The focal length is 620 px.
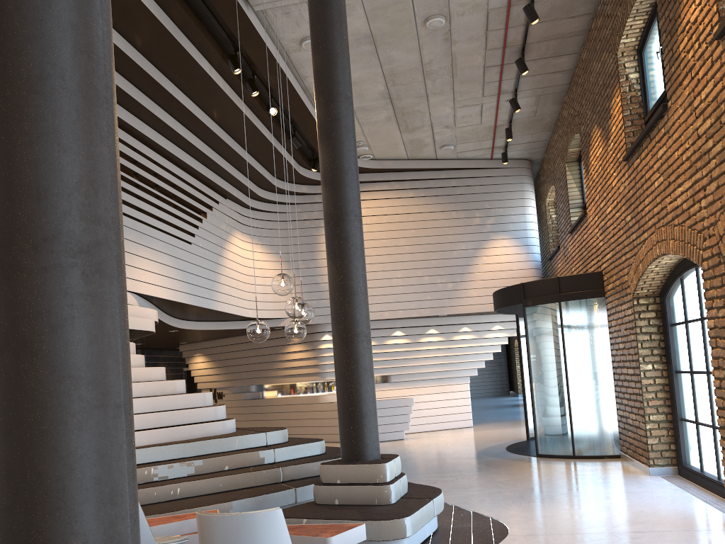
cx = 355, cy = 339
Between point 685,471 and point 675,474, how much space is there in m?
0.29

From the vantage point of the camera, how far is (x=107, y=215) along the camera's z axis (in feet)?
5.36

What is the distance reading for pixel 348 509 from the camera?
5415mm

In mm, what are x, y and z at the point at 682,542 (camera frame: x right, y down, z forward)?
(2581, 1599, 4929)

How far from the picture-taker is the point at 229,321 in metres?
13.5

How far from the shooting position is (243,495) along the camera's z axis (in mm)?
6386

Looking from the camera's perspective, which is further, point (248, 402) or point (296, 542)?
point (248, 402)

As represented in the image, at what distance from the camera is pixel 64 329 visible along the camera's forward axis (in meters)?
1.52

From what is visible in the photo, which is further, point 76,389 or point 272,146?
point 272,146

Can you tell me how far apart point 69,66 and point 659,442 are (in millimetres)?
7837

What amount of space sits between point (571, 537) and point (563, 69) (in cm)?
781

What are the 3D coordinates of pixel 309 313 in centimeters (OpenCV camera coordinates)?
(-34, -19, 462)

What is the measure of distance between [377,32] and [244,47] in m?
1.81

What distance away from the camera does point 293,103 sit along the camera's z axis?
10087mm

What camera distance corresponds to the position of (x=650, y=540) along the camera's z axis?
16.6ft

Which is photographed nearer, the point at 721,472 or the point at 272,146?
the point at 721,472

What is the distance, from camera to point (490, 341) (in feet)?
50.3

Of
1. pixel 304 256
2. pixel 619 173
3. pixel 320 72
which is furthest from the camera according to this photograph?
pixel 304 256

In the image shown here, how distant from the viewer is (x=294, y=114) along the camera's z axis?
1049 centimetres

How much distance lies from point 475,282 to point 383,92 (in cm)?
515

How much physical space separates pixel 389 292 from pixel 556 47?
6116 millimetres

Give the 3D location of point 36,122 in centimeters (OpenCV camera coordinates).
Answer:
(-78, -53, 153)

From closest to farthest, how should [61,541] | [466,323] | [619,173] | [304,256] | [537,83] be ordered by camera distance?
[61,541] < [619,173] < [537,83] < [304,256] < [466,323]
